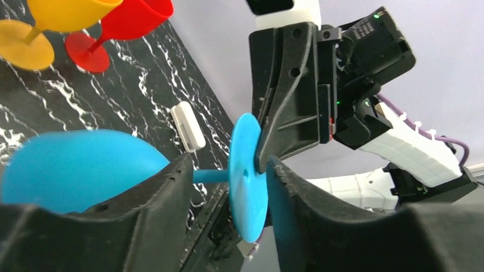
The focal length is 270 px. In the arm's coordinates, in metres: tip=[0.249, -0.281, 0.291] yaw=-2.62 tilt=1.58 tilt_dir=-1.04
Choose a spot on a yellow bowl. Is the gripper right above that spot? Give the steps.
Yellow bowl: at (70, 2)
Going straight down, the gripper lands at: (228, 159)
Error right in the image ≈ -0.102 m
Error up in the image ≈ 0.194 m
Image right, in the arm's axes = (cos(yaw), sin(yaw)) = (cos(-2.62), sin(-2.62)) = (-0.867, -0.498)
Image up, in the arm's axes = (-sin(yaw), cos(yaw)) = (0.498, -0.867)
Move = error right · image right + error up · image up = -0.102 · (-0.867, -0.498) + 0.194 · (0.498, -0.867) = (0.185, -0.117) m
Goal = tip + move = (0.249, -0.281) + (0.185, -0.117) = (0.434, -0.398) m
Distance to move = √(0.185² + (-0.117)²) = 0.219 m
Lined up (within 0.02 m)? 0.219 ≥ 0.02, so no
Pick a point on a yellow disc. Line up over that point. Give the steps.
Yellow disc: at (30, 56)
Going straight down, the gripper lands at: (228, 159)
Error right in the image ≈ -0.098 m
Error up in the image ≈ 0.226 m
Image right, in the arm's axes = (cos(yaw), sin(yaw)) = (cos(-2.62), sin(-2.62)) = (-0.867, -0.498)
Image up, in the arm's axes = (-sin(yaw), cos(yaw)) = (0.498, -0.867)
Move = error right · image right + error up · image up = -0.098 · (-0.867, -0.498) + 0.226 · (0.498, -0.867) = (0.198, -0.147) m
Goal = tip + move = (0.249, -0.281) + (0.198, -0.147) = (0.447, -0.428) m
Distance to move = √(0.198² + (-0.147)²) = 0.247 m
Lined up before moving (within 0.02 m)? 0.247 ≥ 0.02, so no
